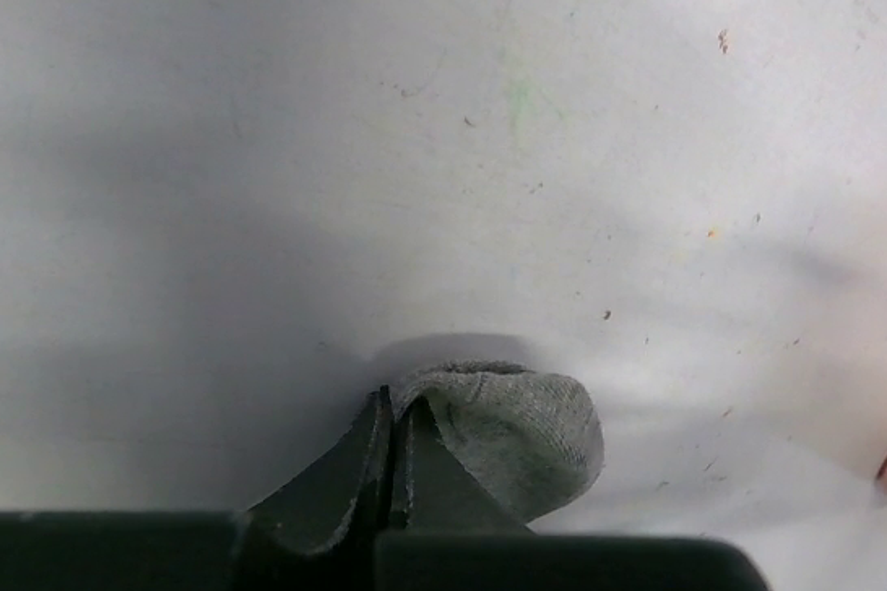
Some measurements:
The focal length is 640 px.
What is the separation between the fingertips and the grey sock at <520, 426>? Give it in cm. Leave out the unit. 3.4
